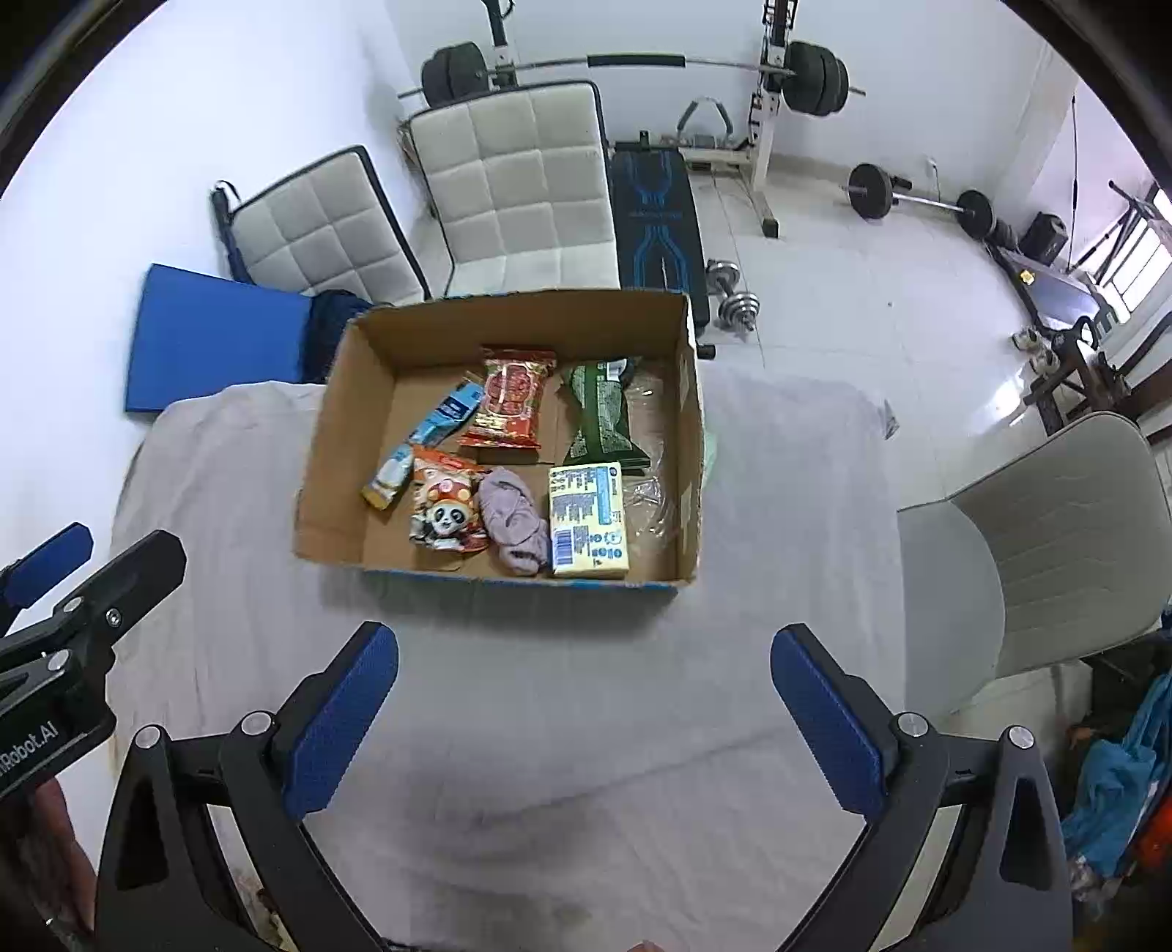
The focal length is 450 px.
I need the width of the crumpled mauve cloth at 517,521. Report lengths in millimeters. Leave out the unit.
50
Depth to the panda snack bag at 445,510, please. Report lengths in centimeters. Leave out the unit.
39.3
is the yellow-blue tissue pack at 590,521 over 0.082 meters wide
no
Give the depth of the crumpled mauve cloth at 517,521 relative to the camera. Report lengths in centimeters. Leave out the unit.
38.3
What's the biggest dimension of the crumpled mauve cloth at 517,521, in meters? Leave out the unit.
0.103
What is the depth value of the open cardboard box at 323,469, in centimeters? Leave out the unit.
37.1
